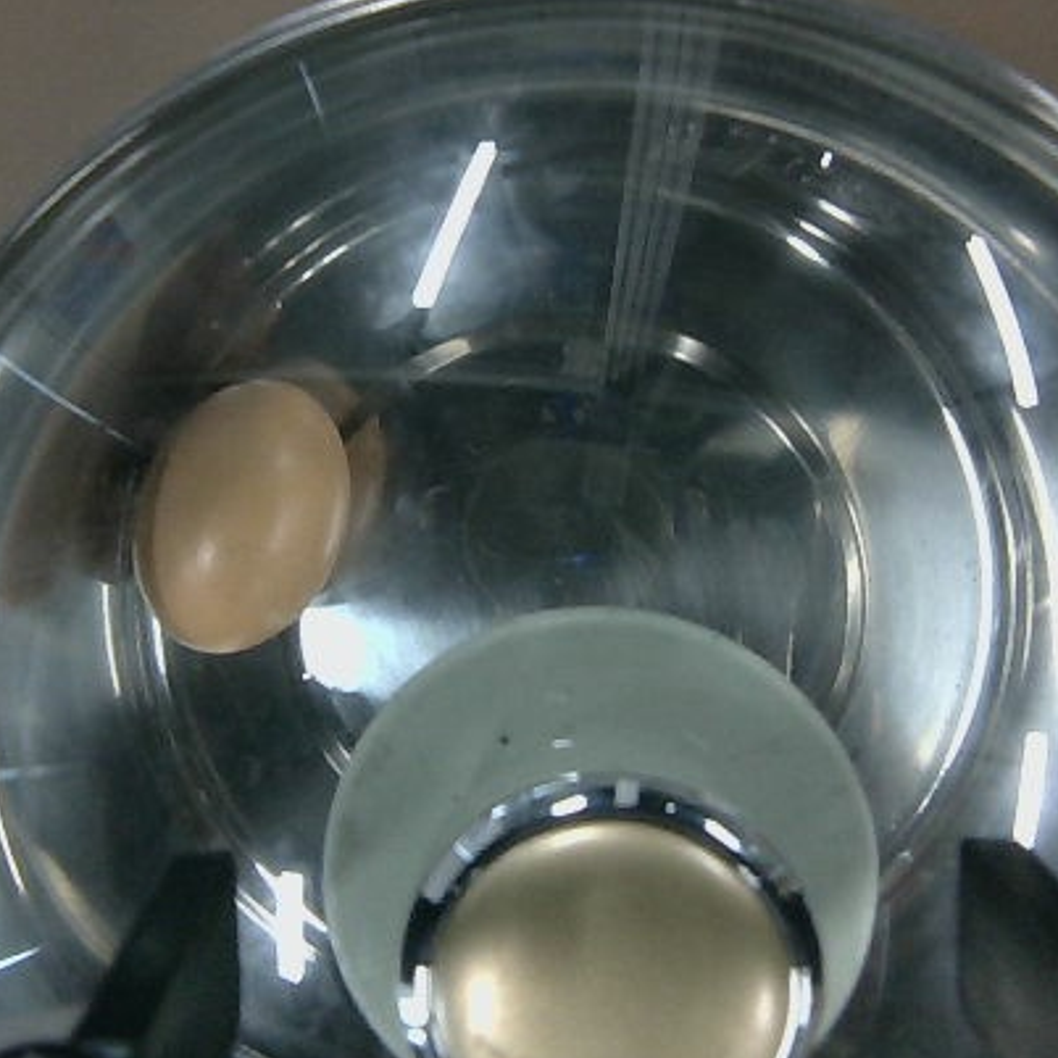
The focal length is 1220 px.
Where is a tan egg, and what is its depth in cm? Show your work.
Location: (248, 480)
Edge pixels: (198, 648), (286, 386)
Size in pixels = √((286 - 198)² + (648 - 386)²) = 276 px
Physical size ≈ 5.7 cm
Distance = focal length × physical size / size in pixels = 1220 × 5.7 / 276 = 25.2 cm
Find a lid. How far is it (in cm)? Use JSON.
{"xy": [706, 303], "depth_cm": 27.0}
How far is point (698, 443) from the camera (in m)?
0.280
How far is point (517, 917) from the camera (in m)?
0.127
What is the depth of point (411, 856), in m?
0.146
